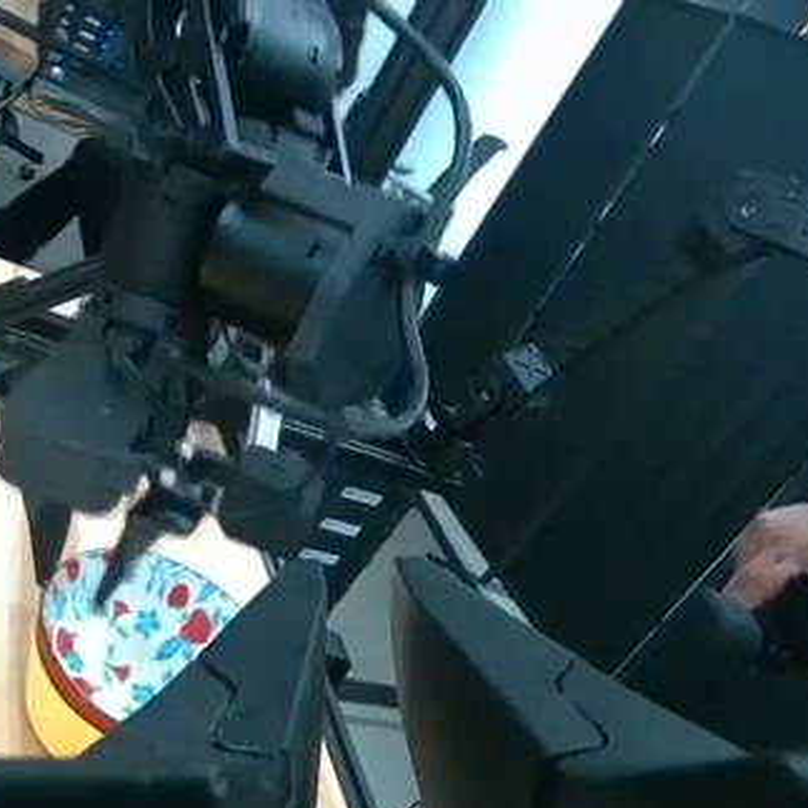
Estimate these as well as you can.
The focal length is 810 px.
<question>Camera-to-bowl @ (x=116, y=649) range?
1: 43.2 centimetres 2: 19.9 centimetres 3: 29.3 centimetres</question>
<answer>1</answer>
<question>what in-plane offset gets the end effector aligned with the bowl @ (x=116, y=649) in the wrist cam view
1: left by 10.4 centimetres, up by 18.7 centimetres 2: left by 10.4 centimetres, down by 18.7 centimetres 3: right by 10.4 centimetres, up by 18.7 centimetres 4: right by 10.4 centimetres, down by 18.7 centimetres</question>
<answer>2</answer>
